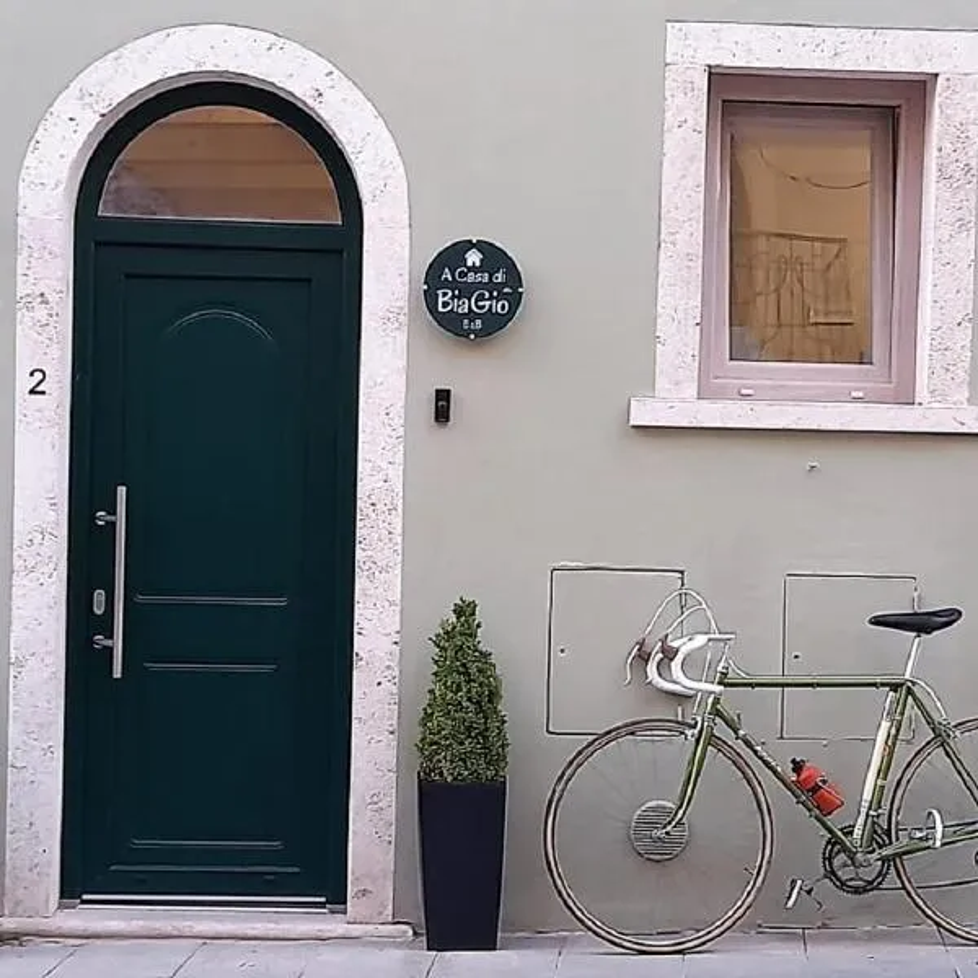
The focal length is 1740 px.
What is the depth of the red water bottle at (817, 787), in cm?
592.2
